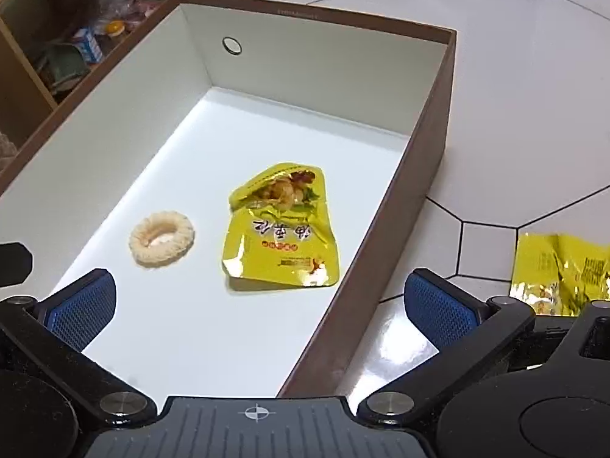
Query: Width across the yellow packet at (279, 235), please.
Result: 7.3 centimetres
